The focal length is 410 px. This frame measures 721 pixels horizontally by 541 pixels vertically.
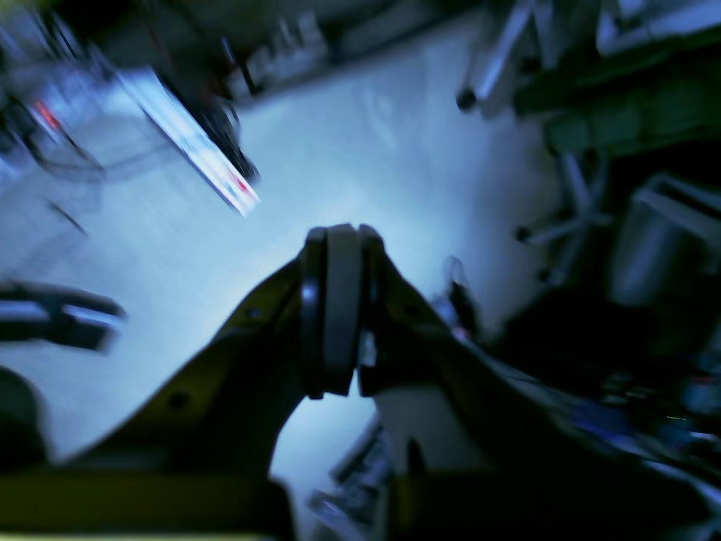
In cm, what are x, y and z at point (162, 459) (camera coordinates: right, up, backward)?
(-2.5, -2.4, -5.0)

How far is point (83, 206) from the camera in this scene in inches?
30.25

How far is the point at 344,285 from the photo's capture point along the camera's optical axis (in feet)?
0.300

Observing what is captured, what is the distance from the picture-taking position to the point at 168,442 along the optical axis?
5.2 cm

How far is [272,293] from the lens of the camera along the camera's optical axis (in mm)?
92

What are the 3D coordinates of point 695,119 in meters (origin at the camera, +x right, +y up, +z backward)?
(0.735, 0.332, -0.933)

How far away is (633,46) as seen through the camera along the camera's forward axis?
3.115 feet

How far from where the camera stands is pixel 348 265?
0.305 ft

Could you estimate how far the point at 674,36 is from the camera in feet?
2.918

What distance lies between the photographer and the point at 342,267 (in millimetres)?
92

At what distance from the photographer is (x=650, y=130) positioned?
0.996 metres
